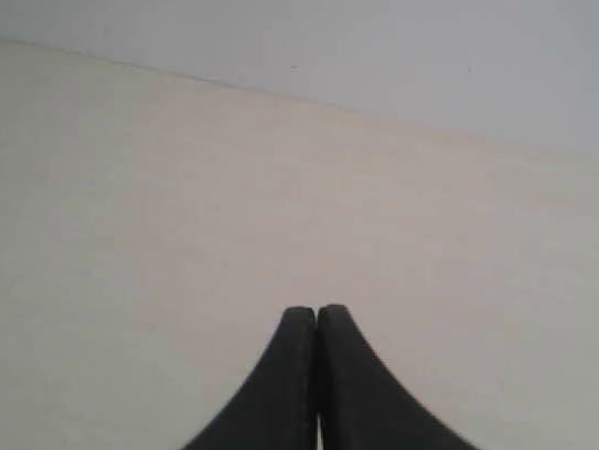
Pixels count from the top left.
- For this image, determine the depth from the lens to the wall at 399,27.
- 612 mm
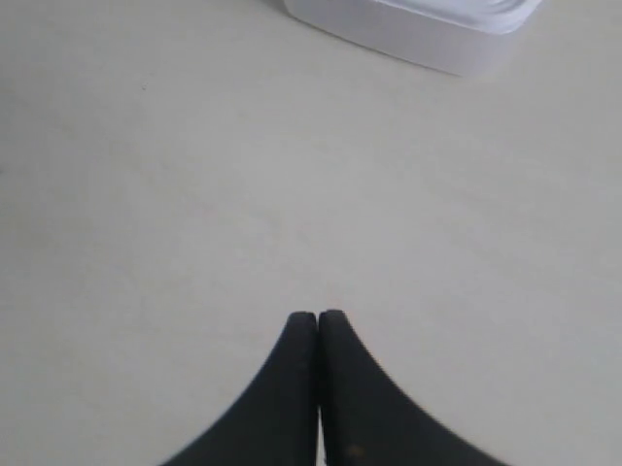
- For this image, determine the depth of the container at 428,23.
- 290 mm
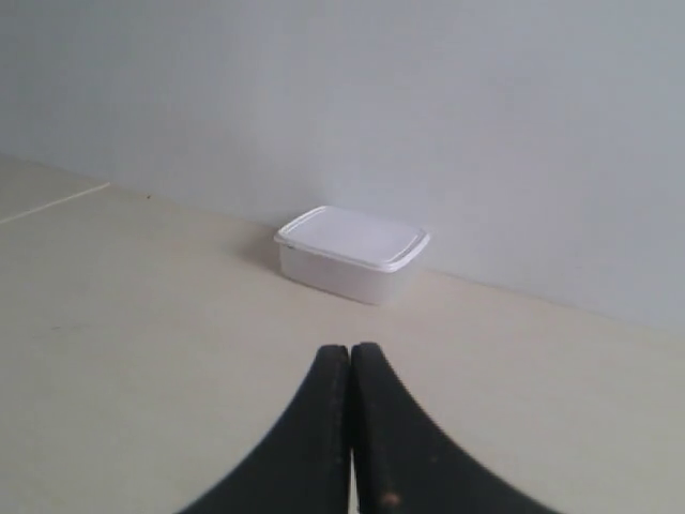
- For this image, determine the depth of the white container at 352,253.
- 656 mm
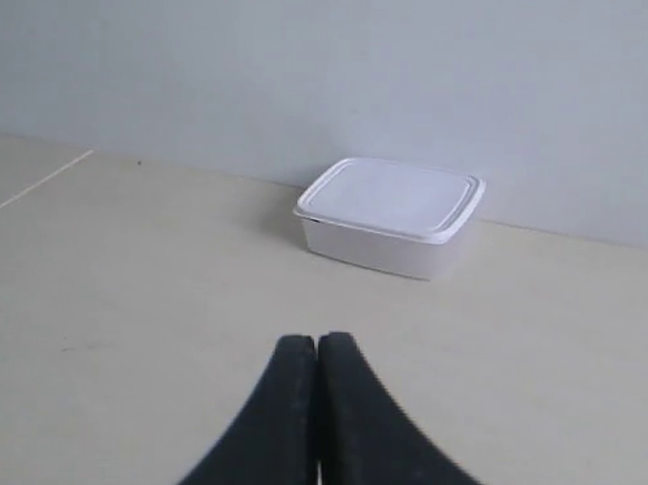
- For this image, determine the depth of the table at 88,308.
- 719 mm
